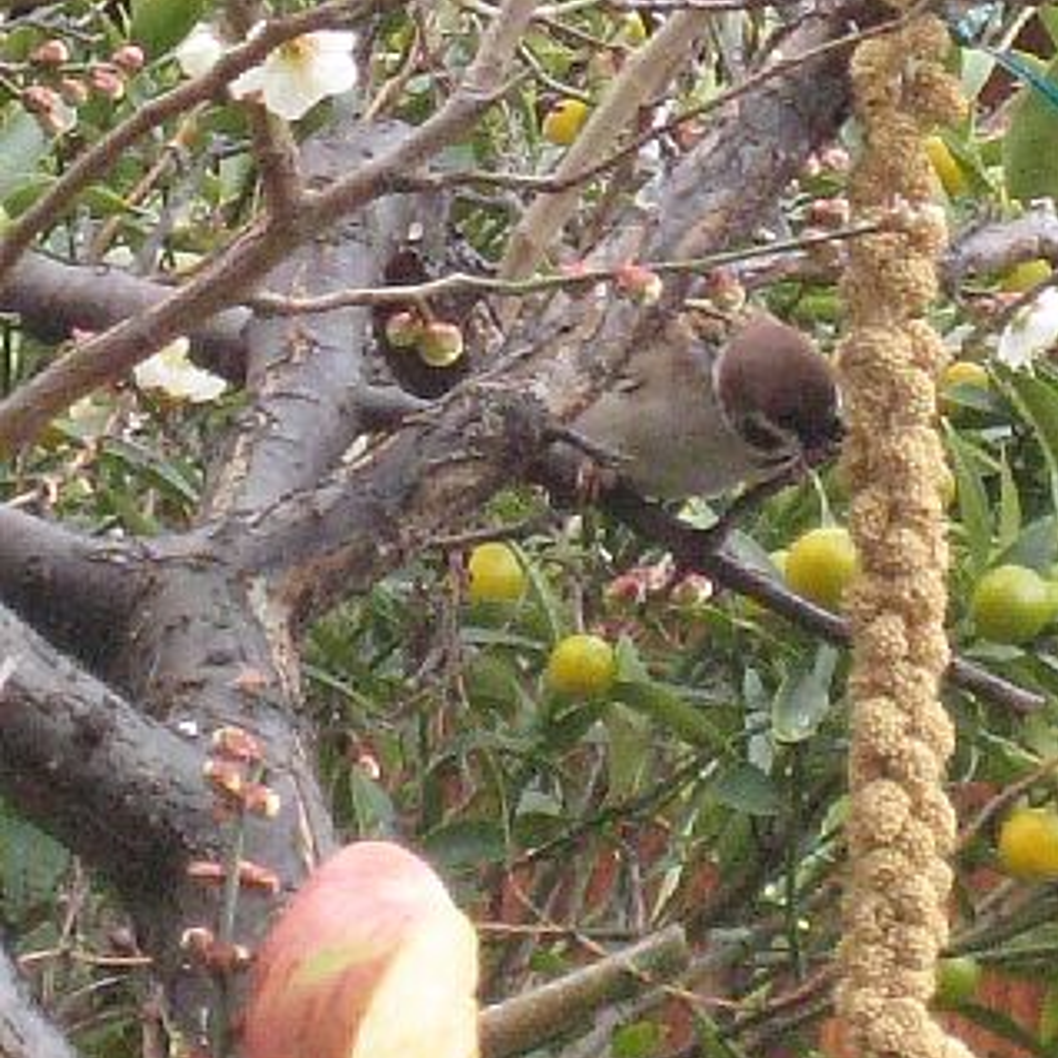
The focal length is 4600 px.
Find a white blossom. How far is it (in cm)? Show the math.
Pixel: (301, 74)
Endpoints: (237, 98), (354, 54)
Span in the image = sqrt((354 - 237)^2 + (98 - 54)^2) = 125 px
Actual span ≈ 2.3 cm
Depth = focal length * actual span / span in the image = 4600 * 2.3 / 125 = 84.6 cm
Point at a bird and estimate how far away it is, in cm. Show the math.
Pixel: (716, 407)
Endpoints: (573, 430), (833, 384)
Span in the image = sqrt((833 - 573)^2 + (430 - 384)^2) = 264 px
Actual span ≈ 7.2 cm
Depth = focal length * actual span / span in the image = 4600 * 7.2 / 264 = 125.5 cm
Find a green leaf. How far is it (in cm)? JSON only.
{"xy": [1053, 131], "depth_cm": 111.5}
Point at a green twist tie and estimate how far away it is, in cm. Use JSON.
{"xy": [1053, 91], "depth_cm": 106.8}
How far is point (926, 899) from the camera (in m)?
0.882
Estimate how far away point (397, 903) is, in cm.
80.4
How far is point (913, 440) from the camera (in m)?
0.922
